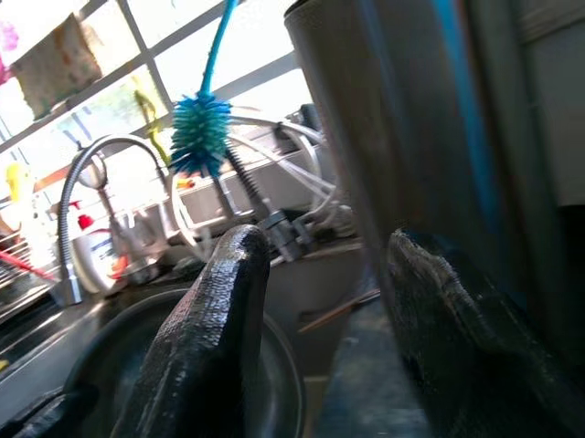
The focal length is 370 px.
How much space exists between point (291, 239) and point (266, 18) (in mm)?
323

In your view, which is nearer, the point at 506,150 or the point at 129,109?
the point at 506,150

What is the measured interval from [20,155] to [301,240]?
73.5 centimetres

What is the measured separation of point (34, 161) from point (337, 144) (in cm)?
80.9

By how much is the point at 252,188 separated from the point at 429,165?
22.5 cm

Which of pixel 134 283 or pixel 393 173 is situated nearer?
pixel 393 173

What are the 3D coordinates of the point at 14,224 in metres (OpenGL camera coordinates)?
(-0.579, -0.018, -0.760)

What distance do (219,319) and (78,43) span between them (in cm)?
73.8

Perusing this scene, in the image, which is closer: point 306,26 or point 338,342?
point 306,26

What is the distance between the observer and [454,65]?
0.516 ft

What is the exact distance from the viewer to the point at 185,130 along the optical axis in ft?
1.200

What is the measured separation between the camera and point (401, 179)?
186 millimetres

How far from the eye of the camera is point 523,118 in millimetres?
158

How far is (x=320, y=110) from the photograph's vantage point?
0.202m

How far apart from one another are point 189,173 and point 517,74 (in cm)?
30.1

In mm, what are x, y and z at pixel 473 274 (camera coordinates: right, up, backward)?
(35, -11, -69)

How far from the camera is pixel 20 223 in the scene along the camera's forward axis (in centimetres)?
77.3

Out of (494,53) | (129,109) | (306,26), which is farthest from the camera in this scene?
(129,109)

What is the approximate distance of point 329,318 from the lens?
0.345 metres

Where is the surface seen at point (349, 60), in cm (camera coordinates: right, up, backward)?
(2.8, 7.5, -17.5)

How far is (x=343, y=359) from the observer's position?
273mm

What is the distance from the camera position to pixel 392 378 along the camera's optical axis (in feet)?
0.783

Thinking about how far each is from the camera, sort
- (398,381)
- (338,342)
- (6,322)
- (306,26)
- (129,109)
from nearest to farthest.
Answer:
1. (306,26)
2. (398,381)
3. (338,342)
4. (129,109)
5. (6,322)
